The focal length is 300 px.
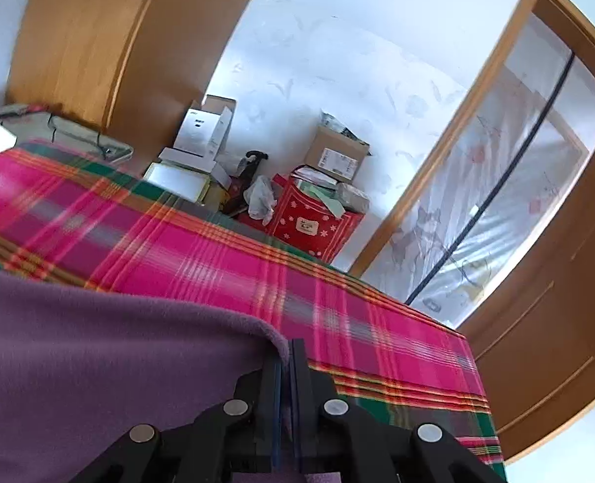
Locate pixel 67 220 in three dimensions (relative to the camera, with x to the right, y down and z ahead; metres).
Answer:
(-0.220, -0.026, 0.228)

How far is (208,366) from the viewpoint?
0.127 m

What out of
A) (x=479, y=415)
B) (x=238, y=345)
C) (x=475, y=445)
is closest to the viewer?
(x=238, y=345)

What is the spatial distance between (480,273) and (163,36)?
1.812m

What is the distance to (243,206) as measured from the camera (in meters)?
1.186

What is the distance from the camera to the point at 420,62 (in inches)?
36.35

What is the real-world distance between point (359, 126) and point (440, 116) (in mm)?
326

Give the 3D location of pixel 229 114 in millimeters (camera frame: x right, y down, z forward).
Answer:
(-274, -530, 1145)

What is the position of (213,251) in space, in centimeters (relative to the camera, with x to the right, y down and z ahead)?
(-8.6, 0.9, 30.1)

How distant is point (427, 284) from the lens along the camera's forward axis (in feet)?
5.192

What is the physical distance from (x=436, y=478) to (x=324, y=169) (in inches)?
41.32

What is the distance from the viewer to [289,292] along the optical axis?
306mm

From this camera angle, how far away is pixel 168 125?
1.050m

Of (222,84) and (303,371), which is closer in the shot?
(303,371)

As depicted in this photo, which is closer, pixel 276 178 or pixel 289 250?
pixel 289 250

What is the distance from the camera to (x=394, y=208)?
1187 mm

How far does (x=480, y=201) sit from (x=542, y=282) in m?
0.517

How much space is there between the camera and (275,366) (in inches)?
3.94

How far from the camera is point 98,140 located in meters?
0.609

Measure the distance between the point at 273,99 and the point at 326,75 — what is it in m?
0.235

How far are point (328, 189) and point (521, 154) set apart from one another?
1062 mm

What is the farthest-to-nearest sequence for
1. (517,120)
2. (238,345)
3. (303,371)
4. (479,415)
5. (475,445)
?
(517,120), (479,415), (475,445), (238,345), (303,371)
